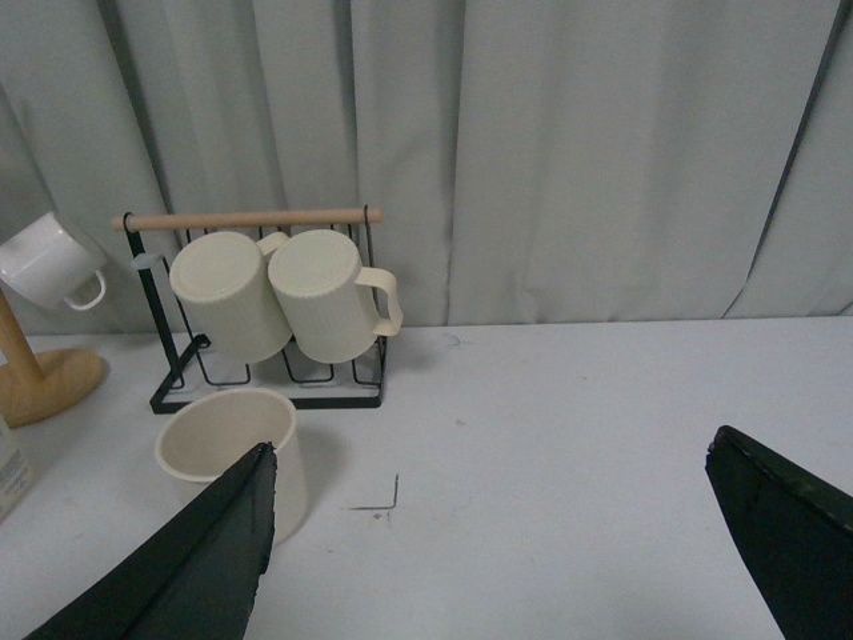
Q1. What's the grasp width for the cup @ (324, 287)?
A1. 8.8cm or so.

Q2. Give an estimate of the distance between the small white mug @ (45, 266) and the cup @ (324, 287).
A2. About 27.5cm, straight-line.

